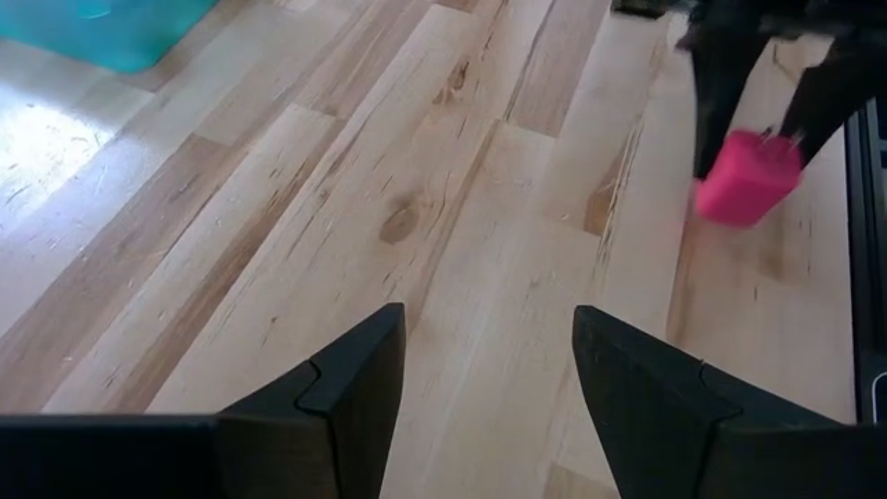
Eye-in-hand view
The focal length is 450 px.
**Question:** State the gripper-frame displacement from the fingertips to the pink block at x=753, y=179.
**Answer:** right: 14.6 centimetres / up: 1.3 centimetres / forward: 13.1 centimetres

